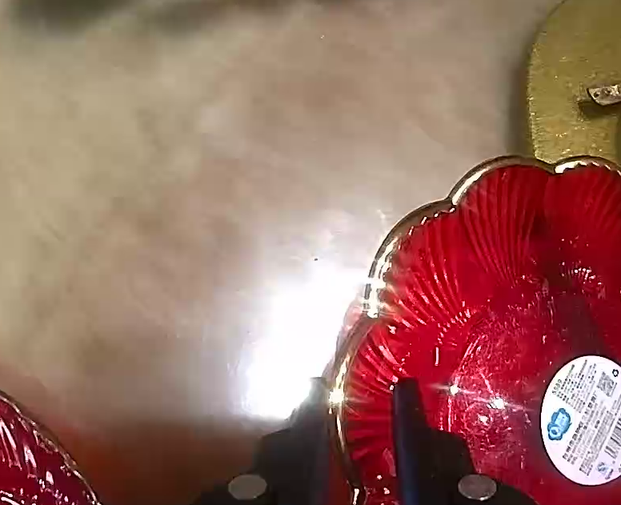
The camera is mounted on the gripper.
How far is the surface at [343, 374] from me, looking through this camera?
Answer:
roughly 4.3 inches
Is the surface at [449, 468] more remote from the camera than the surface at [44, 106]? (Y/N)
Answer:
N
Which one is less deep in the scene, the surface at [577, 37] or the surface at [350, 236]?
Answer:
the surface at [350, 236]
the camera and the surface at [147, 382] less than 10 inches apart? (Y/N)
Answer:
Y
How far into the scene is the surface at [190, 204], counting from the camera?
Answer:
roughly 7.1 inches
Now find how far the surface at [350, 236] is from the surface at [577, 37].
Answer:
roughly 6.4 inches
